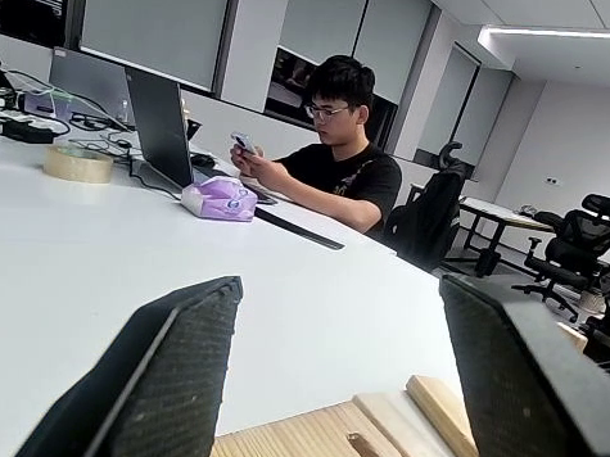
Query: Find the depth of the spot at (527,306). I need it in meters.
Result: I'd estimate 0.068 m.
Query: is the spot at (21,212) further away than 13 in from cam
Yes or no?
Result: yes
